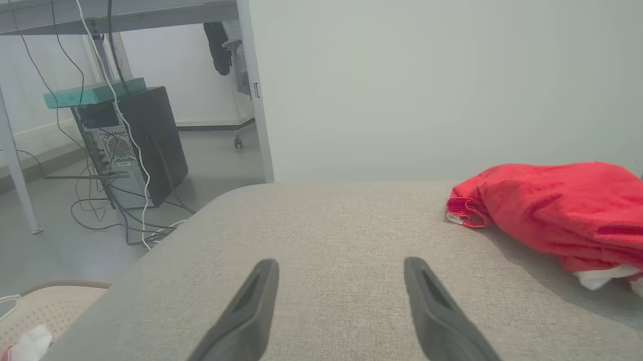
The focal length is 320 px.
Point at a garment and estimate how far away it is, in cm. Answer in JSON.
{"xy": [579, 214], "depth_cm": 24.6}
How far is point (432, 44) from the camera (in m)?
0.695
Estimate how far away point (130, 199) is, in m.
1.388
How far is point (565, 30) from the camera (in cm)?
65.2
